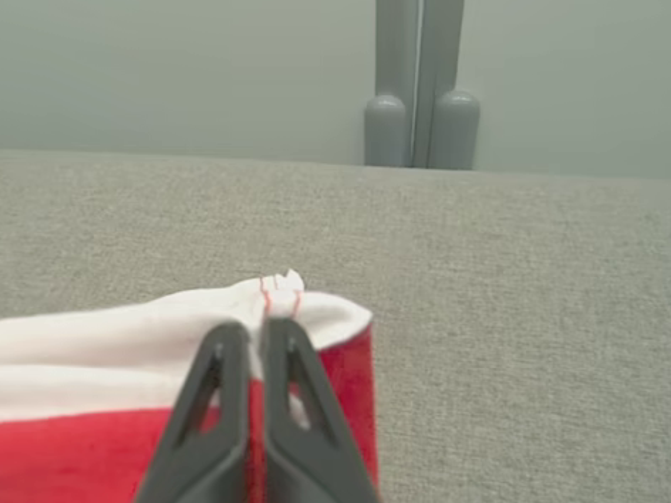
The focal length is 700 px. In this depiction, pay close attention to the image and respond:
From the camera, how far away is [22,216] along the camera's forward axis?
0.354 m

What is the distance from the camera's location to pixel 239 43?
0.656 meters

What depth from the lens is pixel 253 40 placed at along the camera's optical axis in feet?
2.140

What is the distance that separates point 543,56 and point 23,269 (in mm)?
493

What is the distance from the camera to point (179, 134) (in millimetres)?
730

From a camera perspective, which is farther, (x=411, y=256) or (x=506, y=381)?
(x=411, y=256)

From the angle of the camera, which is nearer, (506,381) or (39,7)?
(506,381)

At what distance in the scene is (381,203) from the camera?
0.364 metres

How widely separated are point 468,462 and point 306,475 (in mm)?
176

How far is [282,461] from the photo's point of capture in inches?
3.05

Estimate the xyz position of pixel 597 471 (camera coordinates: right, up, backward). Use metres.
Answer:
(0.085, -0.072, -0.239)

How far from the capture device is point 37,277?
31.1cm

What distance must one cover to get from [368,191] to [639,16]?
0.363 metres

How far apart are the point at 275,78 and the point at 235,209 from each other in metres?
0.351

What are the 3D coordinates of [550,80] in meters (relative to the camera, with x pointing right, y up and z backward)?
(0.187, 0.151, -0.657)

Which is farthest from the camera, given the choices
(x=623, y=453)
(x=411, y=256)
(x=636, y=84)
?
(x=636, y=84)

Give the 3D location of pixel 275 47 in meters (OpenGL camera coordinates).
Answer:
(-0.057, 0.189, -0.654)

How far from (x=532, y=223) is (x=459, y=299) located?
0.228 feet

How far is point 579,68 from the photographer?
64.7 cm

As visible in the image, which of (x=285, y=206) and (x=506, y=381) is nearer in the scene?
(x=506, y=381)

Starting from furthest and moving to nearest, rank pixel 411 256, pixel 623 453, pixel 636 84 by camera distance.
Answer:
1. pixel 636 84
2. pixel 411 256
3. pixel 623 453

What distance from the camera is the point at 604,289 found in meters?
0.306
